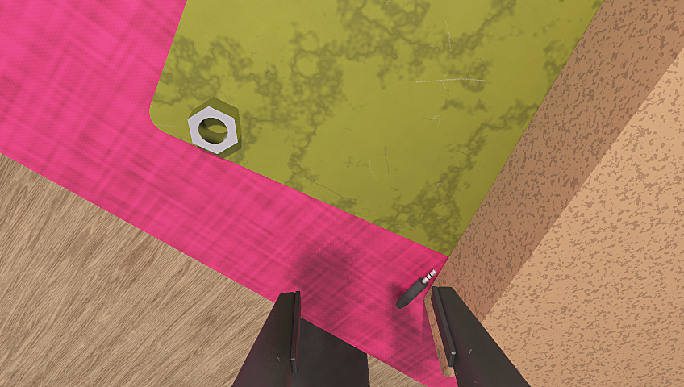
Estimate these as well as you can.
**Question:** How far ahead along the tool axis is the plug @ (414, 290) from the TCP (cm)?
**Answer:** 12.2 centimeters.

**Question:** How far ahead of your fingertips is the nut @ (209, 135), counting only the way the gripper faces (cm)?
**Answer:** 11.7 centimeters.

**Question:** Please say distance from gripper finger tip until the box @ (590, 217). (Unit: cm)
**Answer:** 12.9 centimeters.

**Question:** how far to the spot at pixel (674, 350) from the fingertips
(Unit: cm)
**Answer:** 24.5 centimeters.

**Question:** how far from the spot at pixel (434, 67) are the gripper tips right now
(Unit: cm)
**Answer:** 14.0 centimeters.

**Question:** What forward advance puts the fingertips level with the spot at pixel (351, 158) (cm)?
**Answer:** 12.4 centimeters.

